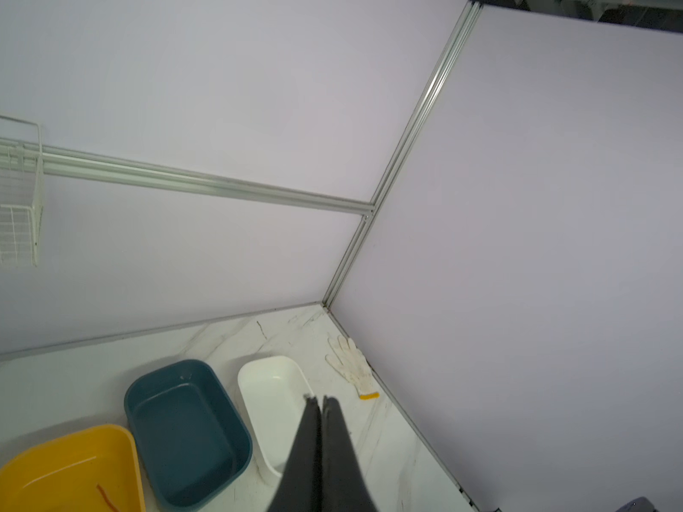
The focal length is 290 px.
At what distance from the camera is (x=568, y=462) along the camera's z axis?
654 mm

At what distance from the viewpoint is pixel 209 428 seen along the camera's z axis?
1.900ft

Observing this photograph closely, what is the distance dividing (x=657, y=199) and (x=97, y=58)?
94.6cm

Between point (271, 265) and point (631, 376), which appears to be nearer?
point (631, 376)

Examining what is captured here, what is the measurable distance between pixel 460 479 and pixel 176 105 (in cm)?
107.0

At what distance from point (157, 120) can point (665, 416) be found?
102.3 centimetres

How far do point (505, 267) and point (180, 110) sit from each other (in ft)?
2.509

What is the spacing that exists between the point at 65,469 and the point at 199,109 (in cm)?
59.6

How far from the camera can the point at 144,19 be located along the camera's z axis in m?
0.397

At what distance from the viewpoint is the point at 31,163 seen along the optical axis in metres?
0.392

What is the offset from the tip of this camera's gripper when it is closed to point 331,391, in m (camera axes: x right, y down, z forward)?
(-0.025, 0.297, 0.700)

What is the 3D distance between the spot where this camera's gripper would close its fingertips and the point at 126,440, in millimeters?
555

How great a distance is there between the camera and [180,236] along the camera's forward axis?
622 millimetres

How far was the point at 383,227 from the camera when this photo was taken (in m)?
0.964

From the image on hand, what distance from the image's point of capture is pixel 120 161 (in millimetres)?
468

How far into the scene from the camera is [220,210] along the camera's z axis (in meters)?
0.645

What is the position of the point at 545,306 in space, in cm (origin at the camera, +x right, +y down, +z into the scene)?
(45.1, 10.6, 67.0)

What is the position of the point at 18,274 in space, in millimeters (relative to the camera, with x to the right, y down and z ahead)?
(-573, 31, 475)

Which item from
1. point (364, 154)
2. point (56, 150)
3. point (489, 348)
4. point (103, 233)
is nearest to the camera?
point (56, 150)

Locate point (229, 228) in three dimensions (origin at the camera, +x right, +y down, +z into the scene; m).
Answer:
(-0.274, -0.063, 0.687)

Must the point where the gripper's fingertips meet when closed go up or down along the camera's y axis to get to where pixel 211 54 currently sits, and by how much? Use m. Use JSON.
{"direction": "up", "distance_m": 0.368}

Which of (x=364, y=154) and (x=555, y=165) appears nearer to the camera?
(x=555, y=165)

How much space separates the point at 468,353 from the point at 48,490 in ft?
2.843

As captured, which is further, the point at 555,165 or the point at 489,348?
the point at 489,348

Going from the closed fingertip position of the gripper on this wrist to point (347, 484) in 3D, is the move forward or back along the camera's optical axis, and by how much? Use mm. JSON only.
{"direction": "back", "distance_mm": 32}

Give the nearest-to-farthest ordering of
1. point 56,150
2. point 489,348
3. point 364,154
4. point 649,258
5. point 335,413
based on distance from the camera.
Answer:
point 335,413 < point 56,150 < point 649,258 < point 489,348 < point 364,154

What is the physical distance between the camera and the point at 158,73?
441 mm
